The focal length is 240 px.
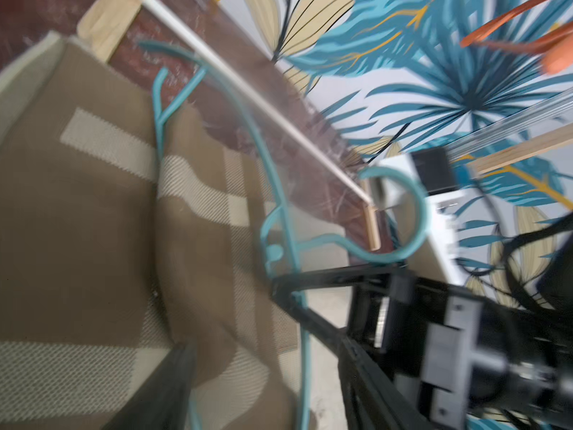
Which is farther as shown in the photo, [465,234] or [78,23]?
[465,234]

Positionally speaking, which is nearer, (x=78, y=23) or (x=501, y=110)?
(x=78, y=23)

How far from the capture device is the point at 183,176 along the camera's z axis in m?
0.196

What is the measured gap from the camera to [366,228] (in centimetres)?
60.6

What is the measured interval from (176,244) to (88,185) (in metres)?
0.071

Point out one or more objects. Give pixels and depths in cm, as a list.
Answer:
- hook (424, 214): 15.4 cm

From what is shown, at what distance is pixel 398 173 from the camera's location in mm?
164

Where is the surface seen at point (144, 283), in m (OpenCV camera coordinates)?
(-0.103, 0.047, 0.165)

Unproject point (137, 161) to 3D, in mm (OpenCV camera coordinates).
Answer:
(-124, -42, 188)

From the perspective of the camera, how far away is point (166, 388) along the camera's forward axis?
0.221 ft

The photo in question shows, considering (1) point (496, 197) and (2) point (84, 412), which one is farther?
(1) point (496, 197)

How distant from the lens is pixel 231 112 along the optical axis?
1.133 ft

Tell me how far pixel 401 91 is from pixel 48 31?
0.641 meters

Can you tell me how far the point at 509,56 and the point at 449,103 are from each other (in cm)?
12.0

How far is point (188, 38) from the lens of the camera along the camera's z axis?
0.292 metres

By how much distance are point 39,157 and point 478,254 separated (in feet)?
2.682

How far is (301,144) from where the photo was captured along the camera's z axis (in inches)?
18.87

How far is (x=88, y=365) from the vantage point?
0.129m
